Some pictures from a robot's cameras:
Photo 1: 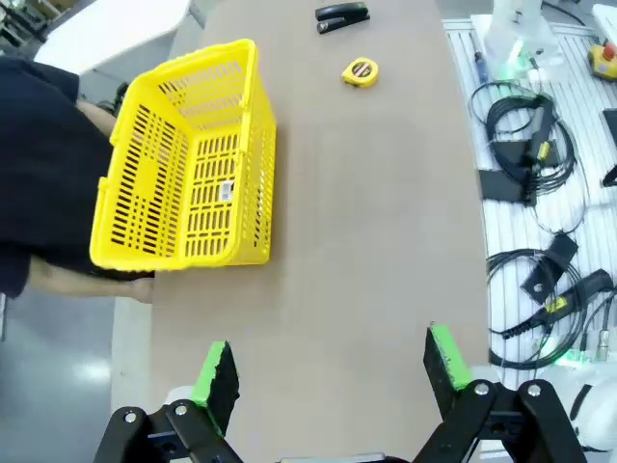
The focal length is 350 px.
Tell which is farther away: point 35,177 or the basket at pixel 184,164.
basket at pixel 184,164
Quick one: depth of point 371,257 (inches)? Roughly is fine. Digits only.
21
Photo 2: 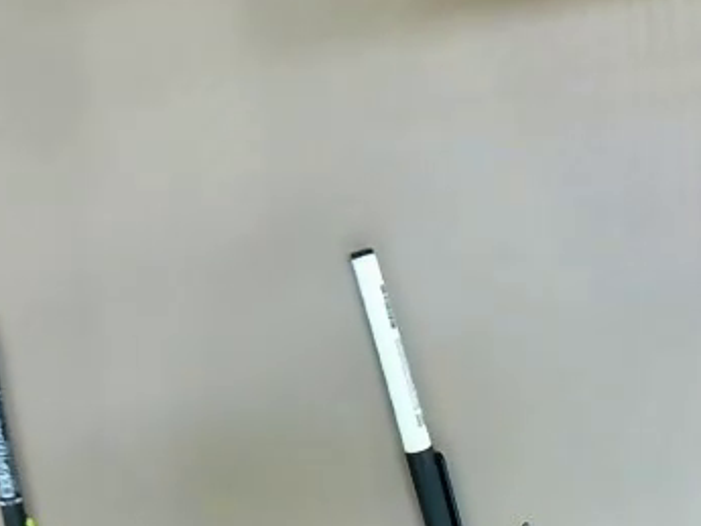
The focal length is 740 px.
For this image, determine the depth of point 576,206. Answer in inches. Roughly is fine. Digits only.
12
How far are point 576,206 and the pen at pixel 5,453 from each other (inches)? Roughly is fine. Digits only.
11
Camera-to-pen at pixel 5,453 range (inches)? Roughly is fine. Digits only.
12
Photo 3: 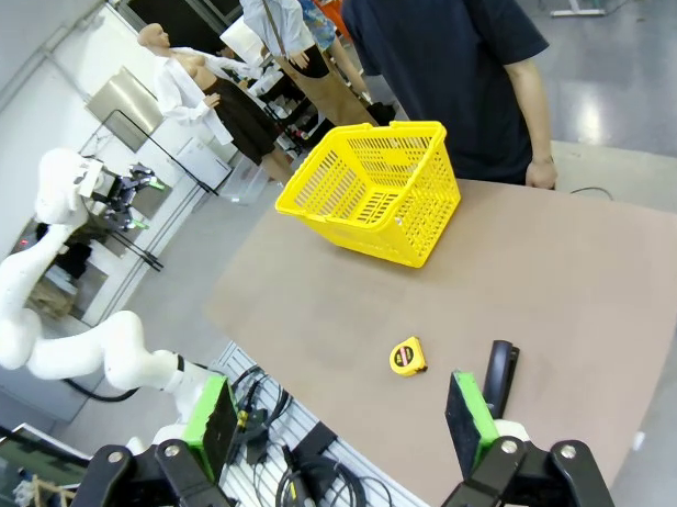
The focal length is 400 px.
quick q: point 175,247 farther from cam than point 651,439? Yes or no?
Yes
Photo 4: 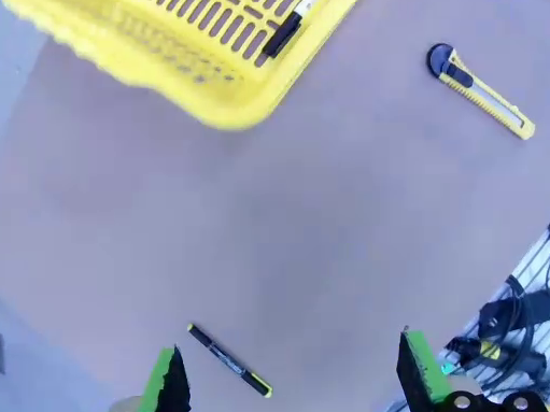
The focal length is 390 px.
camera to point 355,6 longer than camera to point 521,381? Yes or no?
No
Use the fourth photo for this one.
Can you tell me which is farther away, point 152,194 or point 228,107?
point 152,194
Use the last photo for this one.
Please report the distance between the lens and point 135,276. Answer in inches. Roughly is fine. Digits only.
17
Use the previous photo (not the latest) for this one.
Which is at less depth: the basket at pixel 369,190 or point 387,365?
point 387,365
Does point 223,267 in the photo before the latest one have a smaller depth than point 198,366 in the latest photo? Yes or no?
No
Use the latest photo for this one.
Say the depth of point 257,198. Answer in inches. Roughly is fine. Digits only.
16
